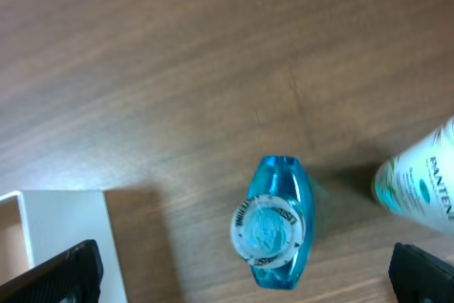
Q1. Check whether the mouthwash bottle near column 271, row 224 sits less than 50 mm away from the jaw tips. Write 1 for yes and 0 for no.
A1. 1

